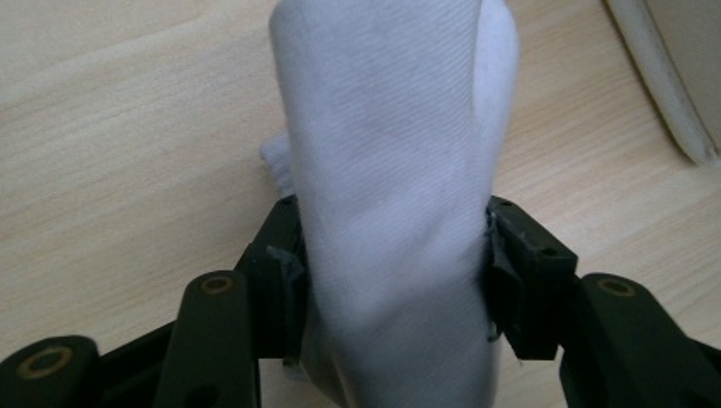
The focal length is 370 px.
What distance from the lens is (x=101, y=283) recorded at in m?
0.108

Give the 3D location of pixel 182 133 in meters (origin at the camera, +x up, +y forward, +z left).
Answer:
(0.022, 0.112, 0.054)

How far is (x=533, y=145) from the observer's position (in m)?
0.129

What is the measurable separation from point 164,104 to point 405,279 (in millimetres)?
91

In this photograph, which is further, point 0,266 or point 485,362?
point 0,266

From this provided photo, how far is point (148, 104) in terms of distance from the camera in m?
0.111

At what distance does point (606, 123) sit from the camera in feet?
0.436

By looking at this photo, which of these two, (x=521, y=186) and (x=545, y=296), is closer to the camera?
(x=545, y=296)

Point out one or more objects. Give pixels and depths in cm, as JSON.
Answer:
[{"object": "white rolled sock", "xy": [400, 194], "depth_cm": 6.9}]

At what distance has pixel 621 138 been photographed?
134mm

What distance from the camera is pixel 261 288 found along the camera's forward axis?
74 mm

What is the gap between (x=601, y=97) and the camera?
13.3 cm

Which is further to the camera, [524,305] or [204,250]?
[204,250]

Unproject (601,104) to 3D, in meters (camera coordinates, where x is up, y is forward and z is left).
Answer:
(0.036, 0.133, -0.087)

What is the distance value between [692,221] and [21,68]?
229 millimetres

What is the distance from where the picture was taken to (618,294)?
0.066 meters

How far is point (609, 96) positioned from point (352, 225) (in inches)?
4.77
